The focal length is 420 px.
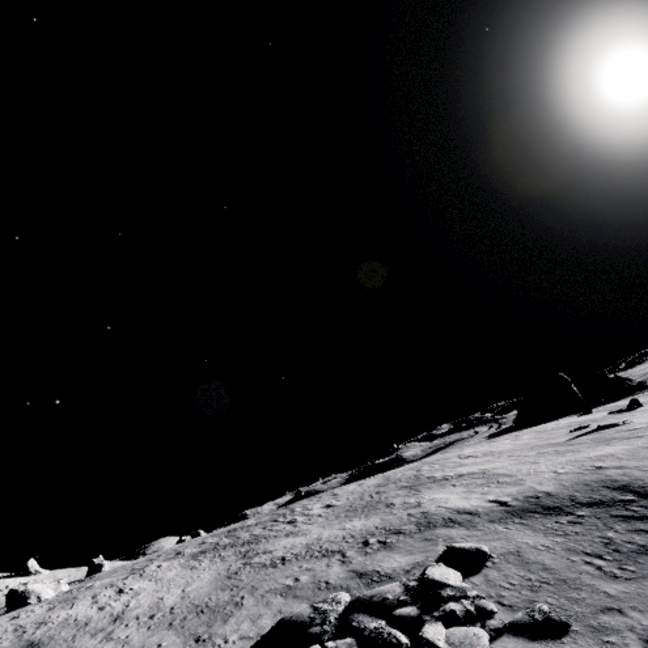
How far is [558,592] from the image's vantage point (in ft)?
32.7

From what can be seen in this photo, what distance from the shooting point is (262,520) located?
2983cm

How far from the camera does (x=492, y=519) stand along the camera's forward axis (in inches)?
620

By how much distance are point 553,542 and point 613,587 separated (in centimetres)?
277

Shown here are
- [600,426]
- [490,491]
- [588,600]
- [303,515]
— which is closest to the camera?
[588,600]

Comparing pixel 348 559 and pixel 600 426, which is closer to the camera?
pixel 348 559

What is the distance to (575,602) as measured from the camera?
9469 mm

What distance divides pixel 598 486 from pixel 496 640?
10.5 m

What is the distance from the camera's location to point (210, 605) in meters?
13.9

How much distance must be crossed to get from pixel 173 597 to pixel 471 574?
38.7 ft

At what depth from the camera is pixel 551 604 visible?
9569 millimetres

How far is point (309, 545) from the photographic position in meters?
18.8

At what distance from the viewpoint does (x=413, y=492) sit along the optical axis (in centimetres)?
2410

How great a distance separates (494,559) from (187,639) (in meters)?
8.91

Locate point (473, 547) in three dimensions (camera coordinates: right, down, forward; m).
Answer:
(4.30, 6.58, 12.36)

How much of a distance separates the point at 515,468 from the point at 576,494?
7.18 metres

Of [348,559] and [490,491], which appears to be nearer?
[348,559]

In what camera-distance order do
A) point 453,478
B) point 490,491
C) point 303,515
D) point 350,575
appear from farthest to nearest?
point 303,515, point 453,478, point 490,491, point 350,575

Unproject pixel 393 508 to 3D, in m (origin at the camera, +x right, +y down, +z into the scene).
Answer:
(3.50, 9.63, 21.68)

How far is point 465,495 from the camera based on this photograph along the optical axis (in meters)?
20.0

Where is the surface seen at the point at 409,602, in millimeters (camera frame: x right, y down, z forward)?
(1977, 6645, 9937)

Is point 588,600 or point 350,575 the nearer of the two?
point 588,600

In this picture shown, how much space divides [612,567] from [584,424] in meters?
37.4
